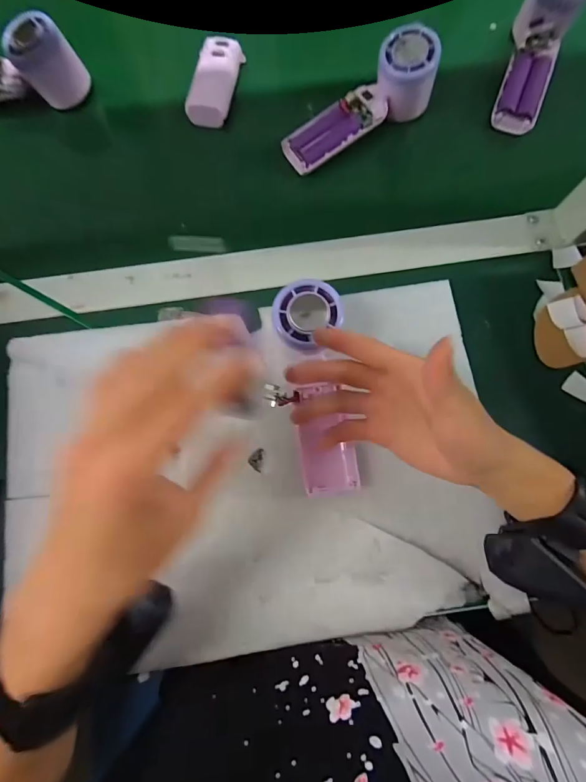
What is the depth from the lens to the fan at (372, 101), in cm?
38.7
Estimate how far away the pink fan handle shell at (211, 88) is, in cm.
40.8
